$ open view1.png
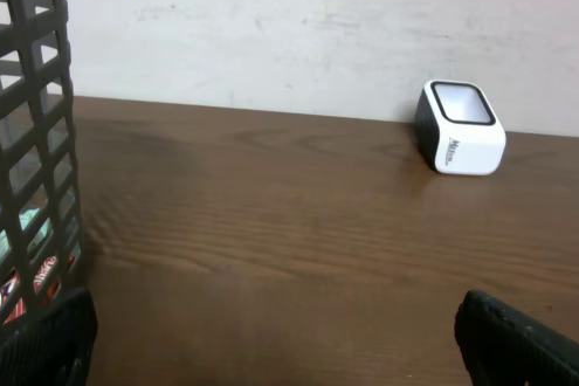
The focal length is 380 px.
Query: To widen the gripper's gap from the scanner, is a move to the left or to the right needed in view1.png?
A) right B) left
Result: B
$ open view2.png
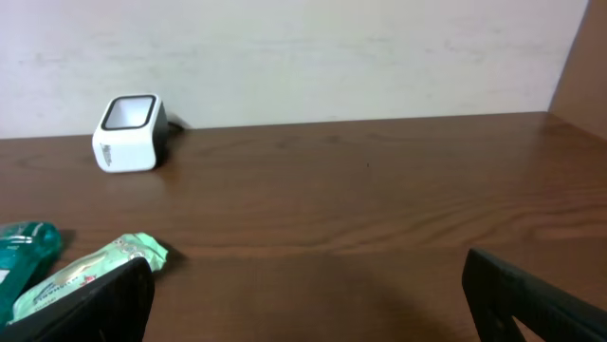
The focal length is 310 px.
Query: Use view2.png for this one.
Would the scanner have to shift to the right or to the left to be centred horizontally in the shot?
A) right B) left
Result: A
